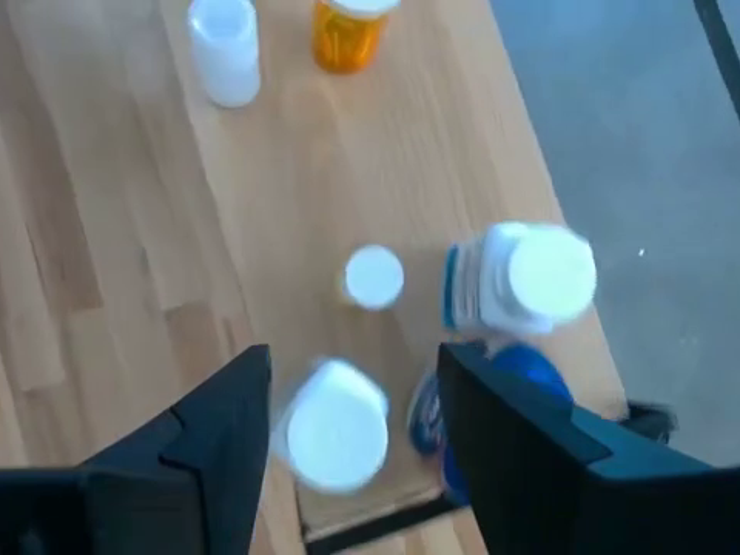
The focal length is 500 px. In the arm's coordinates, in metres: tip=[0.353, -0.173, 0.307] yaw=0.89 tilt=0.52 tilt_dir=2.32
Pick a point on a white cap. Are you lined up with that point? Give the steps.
White cap: at (336, 424)
Spot straight below the gripper: (308, 359)
Error right in the picture ~ 0.005 m
Error up in the picture ~ -0.023 m
Picture right, in the arm's axes = (cos(yaw), sin(yaw)) = (cos(0.89), sin(0.89)) = (0.629, 0.777)
Picture up, in the arm's axes = (-sin(yaw), cos(yaw)) = (-0.777, 0.629)
Move = error right * picture right + error up * picture up = 0.005 * (0.629, 0.777) + (-0.023) * (-0.777, 0.629) = (0.021, -0.011) m
Target = tip + move = (0.353, -0.173) + (0.021, -0.011) = (0.374, -0.184) m
Length of the move = sqrt(0.021**2 + (-0.011)**2) = 0.024 m
Lined up (within 0.02 m)? 0.024 >= 0.02, so no
